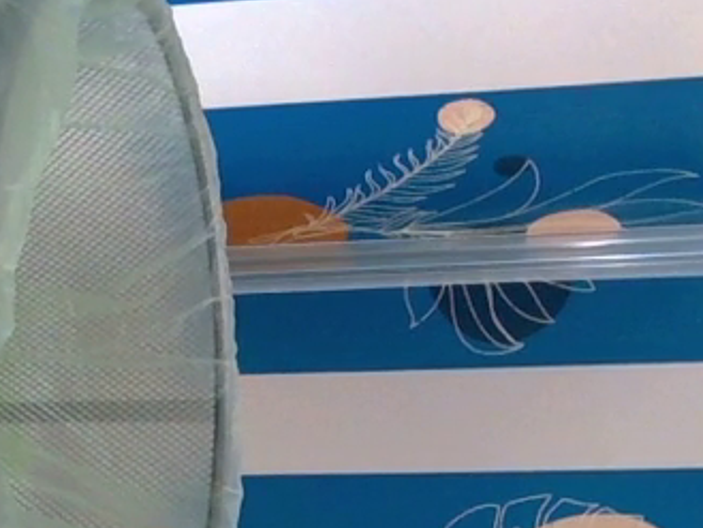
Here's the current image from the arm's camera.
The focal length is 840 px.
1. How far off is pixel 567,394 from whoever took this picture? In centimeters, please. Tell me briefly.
Pixel 567,394 sits 89.0 centimeters from the camera.
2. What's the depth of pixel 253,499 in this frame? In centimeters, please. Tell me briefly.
Along the camera's viewing axis, pixel 253,499 is 86.2 centimeters out.
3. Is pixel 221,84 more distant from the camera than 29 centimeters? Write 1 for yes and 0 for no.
1
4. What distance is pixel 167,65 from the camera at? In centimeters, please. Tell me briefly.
Along the camera's viewing axis, pixel 167,65 is 34.5 centimeters out.
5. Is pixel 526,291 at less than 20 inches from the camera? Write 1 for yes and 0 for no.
0
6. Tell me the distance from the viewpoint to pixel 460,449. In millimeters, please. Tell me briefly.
Relative to the camera, pixel 460,449 sits at a depth of 874 millimeters.
